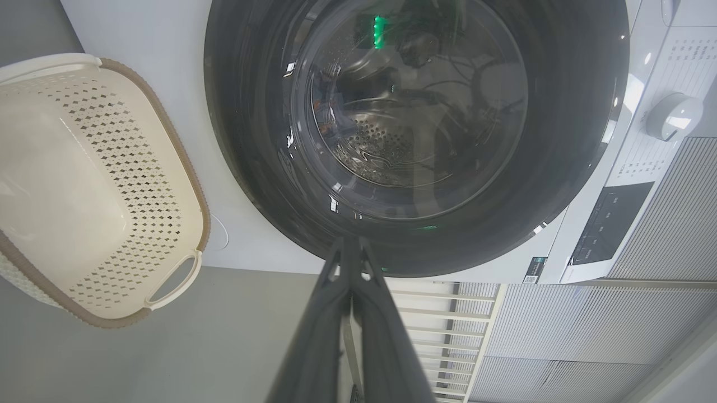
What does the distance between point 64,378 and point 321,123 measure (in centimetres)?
48.1

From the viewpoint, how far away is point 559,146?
0.967 ft

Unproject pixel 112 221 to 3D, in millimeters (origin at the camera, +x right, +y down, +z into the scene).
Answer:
(-378, 40, 417)

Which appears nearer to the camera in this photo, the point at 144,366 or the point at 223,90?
the point at 223,90

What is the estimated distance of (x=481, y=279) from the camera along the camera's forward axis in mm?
464

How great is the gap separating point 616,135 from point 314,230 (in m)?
0.396

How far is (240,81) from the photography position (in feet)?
1.009

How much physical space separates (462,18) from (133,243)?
1.798ft

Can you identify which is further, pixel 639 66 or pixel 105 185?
pixel 105 185

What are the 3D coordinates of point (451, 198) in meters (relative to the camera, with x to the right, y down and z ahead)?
(0.130, 0.005, 0.376)

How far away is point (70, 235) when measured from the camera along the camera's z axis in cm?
36.0

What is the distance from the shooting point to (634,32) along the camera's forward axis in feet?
0.820

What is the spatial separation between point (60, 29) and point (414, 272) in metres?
0.592

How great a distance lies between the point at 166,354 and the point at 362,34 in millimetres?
635

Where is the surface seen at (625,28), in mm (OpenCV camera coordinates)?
(236, -147, 225)

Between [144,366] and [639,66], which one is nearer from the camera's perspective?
[639,66]

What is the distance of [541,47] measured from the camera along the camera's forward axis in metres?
0.264

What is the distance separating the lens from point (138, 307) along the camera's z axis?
33.0 cm

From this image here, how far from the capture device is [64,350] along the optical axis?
0.343m

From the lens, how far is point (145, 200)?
428 mm

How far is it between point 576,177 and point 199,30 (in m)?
0.464
